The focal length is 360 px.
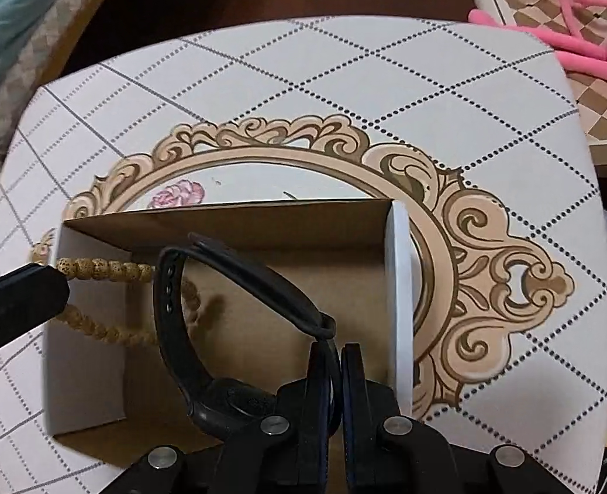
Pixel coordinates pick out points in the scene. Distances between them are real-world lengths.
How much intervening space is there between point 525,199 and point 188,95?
0.254m

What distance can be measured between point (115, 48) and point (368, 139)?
3.838ft

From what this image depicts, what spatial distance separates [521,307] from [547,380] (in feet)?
0.154

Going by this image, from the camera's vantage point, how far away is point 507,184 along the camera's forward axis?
0.636 ft

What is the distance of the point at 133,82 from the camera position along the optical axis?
0.913 feet

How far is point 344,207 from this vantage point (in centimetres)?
14.2

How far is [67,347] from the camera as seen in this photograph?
157mm

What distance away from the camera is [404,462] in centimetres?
6.6

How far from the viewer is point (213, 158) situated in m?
0.236

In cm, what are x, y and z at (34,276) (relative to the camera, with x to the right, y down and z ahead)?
(-9.9, 0.9, 10.4)

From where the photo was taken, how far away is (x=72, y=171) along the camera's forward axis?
266mm

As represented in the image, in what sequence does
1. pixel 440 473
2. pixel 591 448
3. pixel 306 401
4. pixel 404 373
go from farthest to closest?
1. pixel 591 448
2. pixel 404 373
3. pixel 306 401
4. pixel 440 473

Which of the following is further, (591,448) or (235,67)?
(235,67)

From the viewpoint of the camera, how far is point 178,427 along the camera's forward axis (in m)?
0.190

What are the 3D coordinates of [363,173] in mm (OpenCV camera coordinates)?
(36, -44, 213)

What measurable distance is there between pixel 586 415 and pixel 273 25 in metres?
0.366

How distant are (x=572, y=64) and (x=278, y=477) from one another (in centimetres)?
68.0

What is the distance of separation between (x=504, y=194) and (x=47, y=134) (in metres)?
0.410

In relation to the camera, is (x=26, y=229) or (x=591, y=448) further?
(x=26, y=229)

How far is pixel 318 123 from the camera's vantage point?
0.228 metres

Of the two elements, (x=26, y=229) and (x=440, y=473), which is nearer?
(x=440, y=473)

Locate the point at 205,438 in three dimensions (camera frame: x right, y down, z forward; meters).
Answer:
(-0.059, 0.109, 0.182)

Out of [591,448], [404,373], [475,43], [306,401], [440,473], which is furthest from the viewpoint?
[475,43]
